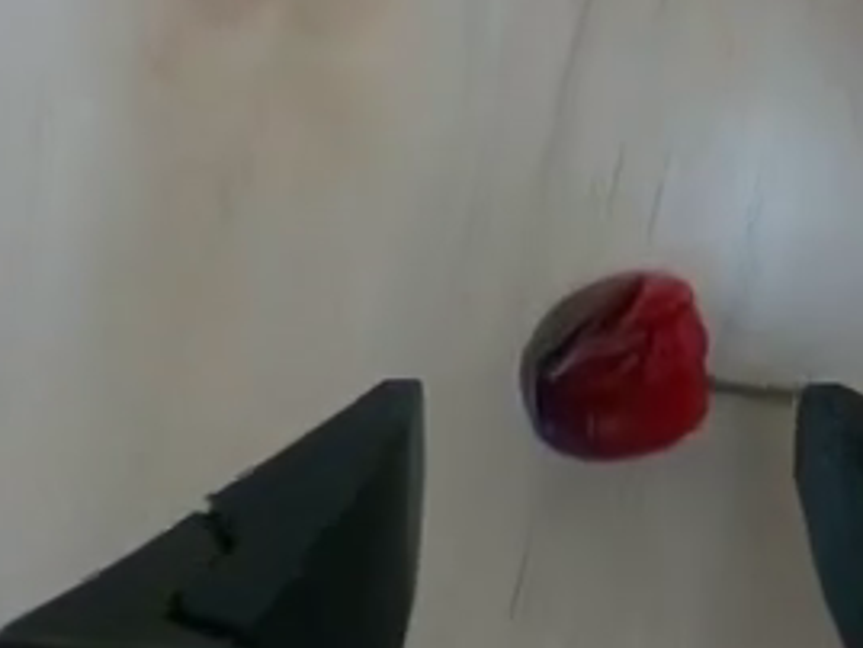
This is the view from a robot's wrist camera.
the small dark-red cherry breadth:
2cm
